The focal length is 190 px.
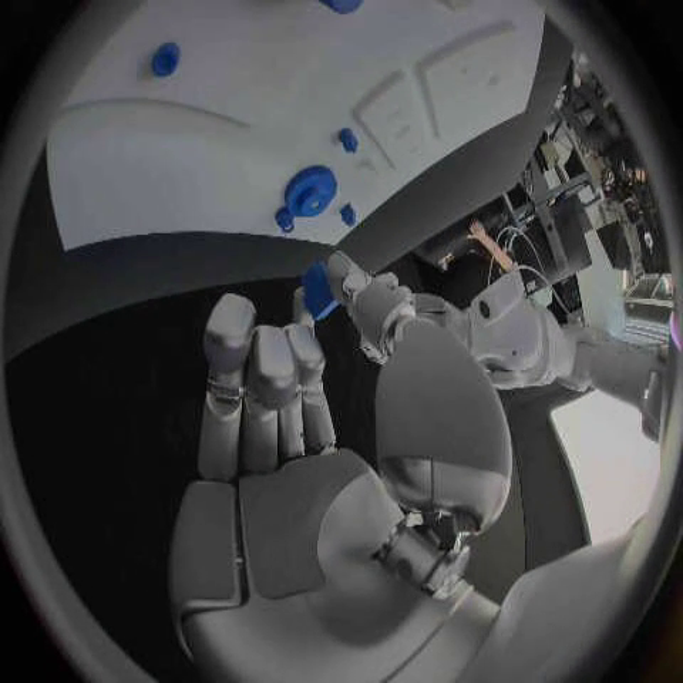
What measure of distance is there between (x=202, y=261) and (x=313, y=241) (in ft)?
0.59

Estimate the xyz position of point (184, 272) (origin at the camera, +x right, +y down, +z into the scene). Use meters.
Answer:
(-0.205, -0.074, 0.203)

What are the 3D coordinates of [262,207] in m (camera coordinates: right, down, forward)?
(-0.081, -0.118, 0.182)

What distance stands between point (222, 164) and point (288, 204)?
8.1 cm

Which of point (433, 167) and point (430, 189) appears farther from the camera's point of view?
point (430, 189)

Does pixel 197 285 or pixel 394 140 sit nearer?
pixel 394 140

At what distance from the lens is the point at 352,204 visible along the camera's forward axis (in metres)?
0.26

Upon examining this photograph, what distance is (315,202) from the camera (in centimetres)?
18.8

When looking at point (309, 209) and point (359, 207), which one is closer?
point (309, 209)

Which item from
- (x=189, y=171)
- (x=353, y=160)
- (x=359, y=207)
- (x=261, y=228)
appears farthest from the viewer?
(x=359, y=207)

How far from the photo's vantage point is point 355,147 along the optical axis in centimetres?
13.9

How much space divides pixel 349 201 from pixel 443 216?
0.40 m

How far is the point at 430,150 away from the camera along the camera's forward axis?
0.612 ft

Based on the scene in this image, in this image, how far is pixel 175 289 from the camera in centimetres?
21.8

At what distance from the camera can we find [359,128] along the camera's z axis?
0.451 feet

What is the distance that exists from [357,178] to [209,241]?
0.19 m

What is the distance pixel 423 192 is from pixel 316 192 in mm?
260

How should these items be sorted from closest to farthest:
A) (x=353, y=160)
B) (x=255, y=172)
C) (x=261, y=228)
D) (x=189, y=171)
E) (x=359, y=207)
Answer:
(x=189, y=171), (x=255, y=172), (x=353, y=160), (x=261, y=228), (x=359, y=207)

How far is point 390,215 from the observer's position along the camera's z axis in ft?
1.17

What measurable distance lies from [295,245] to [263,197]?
135 mm

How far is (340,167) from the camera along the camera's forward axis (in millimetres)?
179

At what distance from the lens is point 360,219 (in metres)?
0.31

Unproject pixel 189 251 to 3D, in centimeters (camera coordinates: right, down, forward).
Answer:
(-17.6, -8.6, 18.0)
